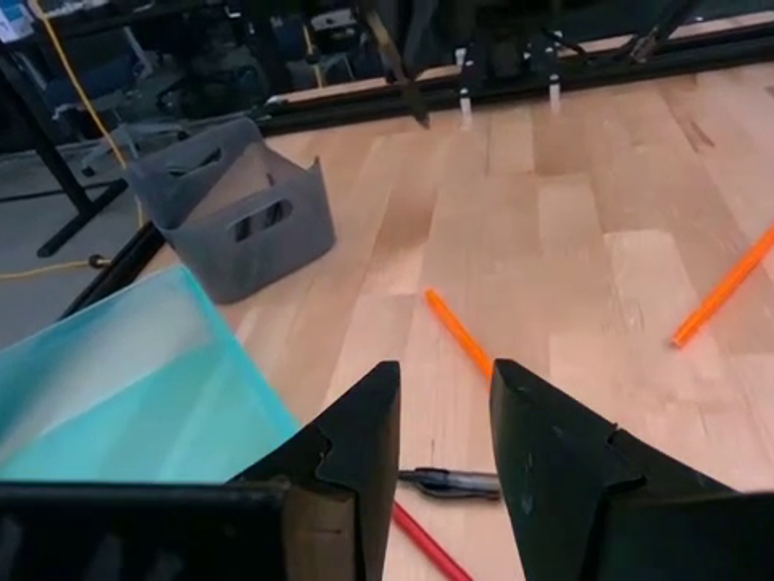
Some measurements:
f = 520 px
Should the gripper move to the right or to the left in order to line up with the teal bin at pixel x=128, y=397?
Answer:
left
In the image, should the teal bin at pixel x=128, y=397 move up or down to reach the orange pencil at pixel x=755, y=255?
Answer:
up
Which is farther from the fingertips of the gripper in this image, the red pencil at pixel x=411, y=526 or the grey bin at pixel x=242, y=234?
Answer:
the grey bin
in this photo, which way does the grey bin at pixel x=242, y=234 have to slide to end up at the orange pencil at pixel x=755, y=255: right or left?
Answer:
right
